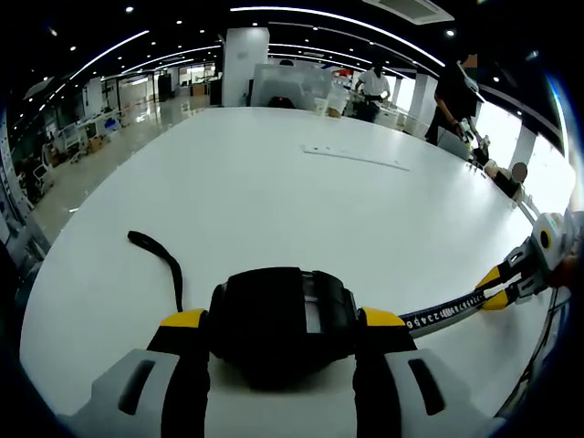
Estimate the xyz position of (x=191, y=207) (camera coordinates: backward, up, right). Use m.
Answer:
(-0.240, 0.022, -0.133)

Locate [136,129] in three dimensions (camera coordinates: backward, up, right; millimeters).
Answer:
(-2734, 1975, -3182)

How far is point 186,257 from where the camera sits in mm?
181

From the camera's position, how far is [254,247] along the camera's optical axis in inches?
7.95

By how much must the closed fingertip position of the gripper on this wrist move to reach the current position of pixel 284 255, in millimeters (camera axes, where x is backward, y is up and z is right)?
(-83, 25, -8)

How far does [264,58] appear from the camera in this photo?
3.527 m

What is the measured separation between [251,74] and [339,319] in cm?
522.3

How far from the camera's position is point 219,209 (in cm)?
24.2

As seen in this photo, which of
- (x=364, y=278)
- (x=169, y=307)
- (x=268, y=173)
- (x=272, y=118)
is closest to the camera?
(x=169, y=307)

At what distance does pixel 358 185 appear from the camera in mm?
327

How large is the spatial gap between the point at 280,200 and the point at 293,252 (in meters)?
0.092

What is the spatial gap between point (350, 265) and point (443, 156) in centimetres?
103.2

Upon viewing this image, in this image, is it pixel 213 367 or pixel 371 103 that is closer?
pixel 213 367

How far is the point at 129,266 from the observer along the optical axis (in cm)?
15.6

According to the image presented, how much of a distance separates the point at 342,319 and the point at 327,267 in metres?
0.118

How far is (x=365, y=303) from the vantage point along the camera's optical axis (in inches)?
6.45

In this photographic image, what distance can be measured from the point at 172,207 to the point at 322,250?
0.689ft

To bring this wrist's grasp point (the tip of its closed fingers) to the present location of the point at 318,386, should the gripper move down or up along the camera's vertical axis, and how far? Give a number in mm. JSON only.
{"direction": "down", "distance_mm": 66}

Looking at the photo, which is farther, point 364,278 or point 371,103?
point 371,103

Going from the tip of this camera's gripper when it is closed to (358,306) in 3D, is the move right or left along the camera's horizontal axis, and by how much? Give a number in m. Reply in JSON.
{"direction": "right", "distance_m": 0.062}

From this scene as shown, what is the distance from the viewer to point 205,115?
2.249ft

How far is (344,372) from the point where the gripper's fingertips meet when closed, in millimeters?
74

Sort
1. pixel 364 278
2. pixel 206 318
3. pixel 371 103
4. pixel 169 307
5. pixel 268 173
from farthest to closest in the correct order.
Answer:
pixel 371 103 > pixel 268 173 > pixel 364 278 > pixel 169 307 > pixel 206 318

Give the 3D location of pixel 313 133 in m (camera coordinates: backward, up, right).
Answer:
(-0.538, 0.272, 0.076)

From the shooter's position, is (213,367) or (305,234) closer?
(213,367)

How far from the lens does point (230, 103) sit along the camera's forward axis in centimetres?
395.7

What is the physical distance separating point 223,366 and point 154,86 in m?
6.137
